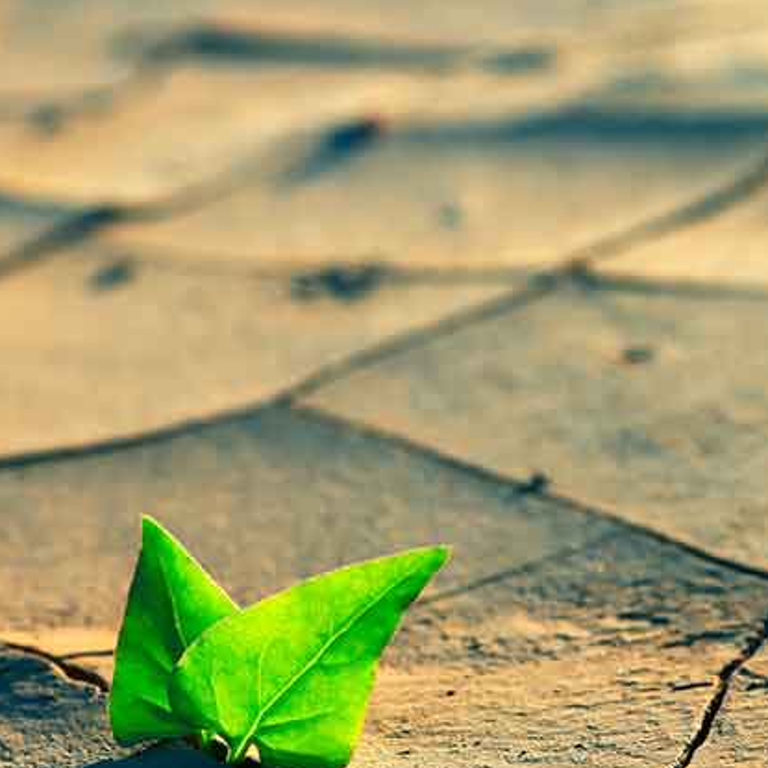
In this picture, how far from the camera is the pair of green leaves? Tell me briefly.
Maybe 496 millimetres.

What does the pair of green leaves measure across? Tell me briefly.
I'd put it at 45 millimetres.

